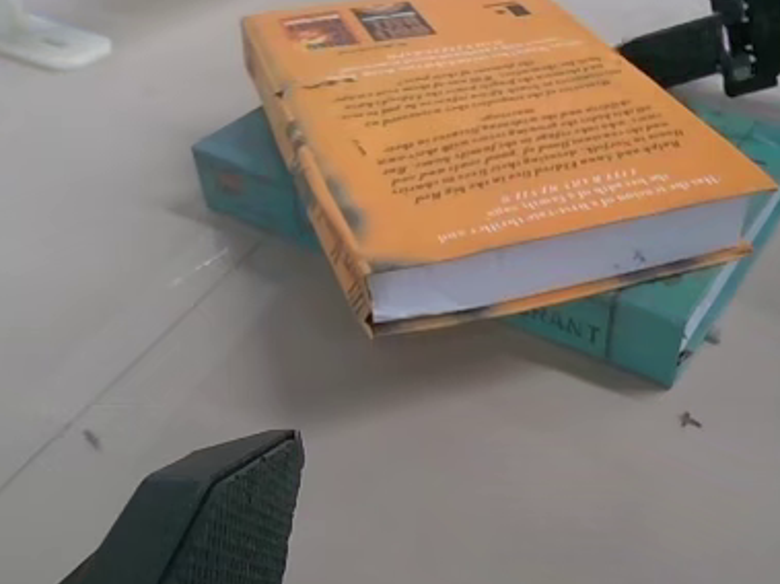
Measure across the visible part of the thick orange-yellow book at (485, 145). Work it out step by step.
Real size ~ 16.0 cm
Edges: (295, 180), (688, 109)
Size in the image = sqrt((688 - 295)**2 + (180 - 109)**2) = 399 px
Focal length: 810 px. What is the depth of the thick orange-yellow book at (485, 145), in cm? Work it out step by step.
Distance from the camera = focal length * real size / size in the image = 810 * 16.0 / 399 = 32.5 cm
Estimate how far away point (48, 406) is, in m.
0.285
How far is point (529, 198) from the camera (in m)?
0.281
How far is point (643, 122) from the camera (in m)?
0.321
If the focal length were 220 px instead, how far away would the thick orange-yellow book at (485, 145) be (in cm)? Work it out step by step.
Distance from the camera = focal length * real size / size in the image = 220 * 16.0 / 399 = 8.8 cm
